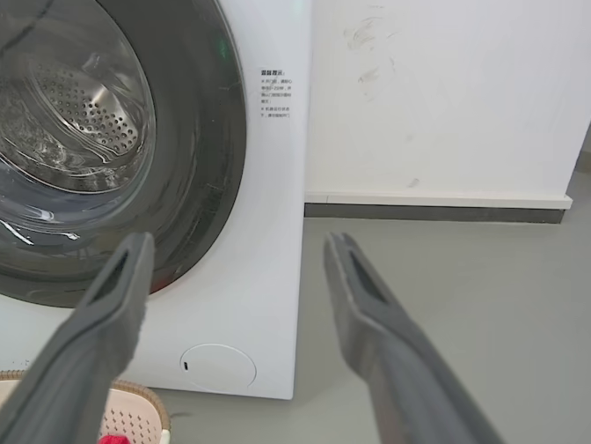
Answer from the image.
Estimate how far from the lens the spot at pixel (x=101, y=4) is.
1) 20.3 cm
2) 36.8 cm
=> 2
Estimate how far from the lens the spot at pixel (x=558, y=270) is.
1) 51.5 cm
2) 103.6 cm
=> 2
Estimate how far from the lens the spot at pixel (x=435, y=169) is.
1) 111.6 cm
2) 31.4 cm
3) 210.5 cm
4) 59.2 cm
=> 1
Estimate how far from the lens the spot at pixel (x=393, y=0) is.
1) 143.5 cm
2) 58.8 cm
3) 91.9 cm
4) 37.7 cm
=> 3
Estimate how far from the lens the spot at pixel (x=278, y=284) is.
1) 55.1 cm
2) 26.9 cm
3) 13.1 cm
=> 1
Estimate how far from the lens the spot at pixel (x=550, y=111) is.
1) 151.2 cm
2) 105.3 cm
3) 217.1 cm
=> 2
